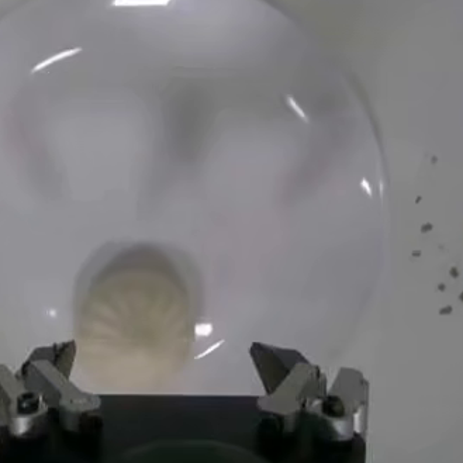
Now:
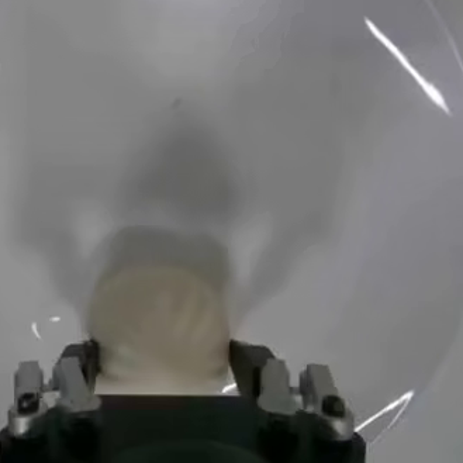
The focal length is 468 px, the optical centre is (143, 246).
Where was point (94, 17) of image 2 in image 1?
[91, 83]
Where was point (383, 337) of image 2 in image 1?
[311, 326]
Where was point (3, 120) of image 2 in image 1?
[22, 159]
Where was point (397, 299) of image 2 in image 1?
[321, 297]
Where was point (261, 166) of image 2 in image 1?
[217, 195]
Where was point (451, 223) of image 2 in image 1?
[361, 239]
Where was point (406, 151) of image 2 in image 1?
[327, 184]
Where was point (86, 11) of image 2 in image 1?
[85, 79]
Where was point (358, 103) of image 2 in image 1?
[291, 147]
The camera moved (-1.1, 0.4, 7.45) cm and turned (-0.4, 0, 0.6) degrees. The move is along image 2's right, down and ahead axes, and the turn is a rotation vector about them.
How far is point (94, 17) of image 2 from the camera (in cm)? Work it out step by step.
Same point in image 1: (91, 83)
Lens distortion: small
Without the rotation = (91, 83) rotated by (0.4, 0, -0.6) degrees = (89, 80)
Disparity in y = 80 - 17 = 63 px
Pixels from centre = 80 - 246 = -166 px
Depth = (focal length * move down - pixels from centre * move ahead) / disparity = (468 * 0.4 - (-166) * 7.45) / 63 = (187.2 - (-1236.7)) / 63 = 1423.9 / 63 = 22.6 cm
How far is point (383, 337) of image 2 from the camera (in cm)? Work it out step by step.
Same point in image 1: (311, 326)
Lens distortion: small
Without the rotation = (311, 326) rotated by (0.4, 0, -0.6) degrees = (312, 321)
Disparity in x = 312 - 383 = -71 px
Pixels from centre = 312 - 143 = 169 px
Depth = (focal length * move right - pixels from centre * move ahead) / disparity = (468 * (-1.1) - 169 * 7.45) / (-71) = (-514.8 - 1259.05) / (-71) = -1773.85 / (-71) = 25.0 cm
